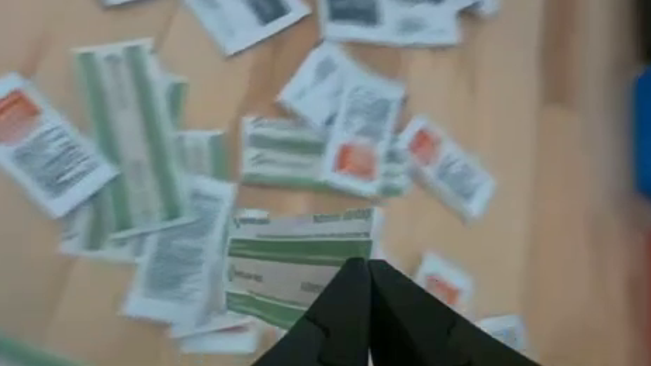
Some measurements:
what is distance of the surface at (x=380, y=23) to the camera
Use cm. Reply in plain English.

Around 26.9 centimeters.

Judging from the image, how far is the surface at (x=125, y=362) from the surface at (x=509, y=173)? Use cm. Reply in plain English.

22.3 centimeters or so.

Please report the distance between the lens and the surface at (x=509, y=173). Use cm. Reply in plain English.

27.0 centimeters from the camera.

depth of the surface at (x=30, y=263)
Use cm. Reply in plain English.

Close to 17.8 centimeters.

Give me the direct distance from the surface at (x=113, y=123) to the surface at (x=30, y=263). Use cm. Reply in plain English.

6.8 centimeters

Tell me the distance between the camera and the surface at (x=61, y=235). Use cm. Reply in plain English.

Roughly 18.4 centimeters.

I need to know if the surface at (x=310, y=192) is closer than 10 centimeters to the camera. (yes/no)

No.

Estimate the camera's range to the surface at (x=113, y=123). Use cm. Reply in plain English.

Its depth is about 20.4 centimeters.

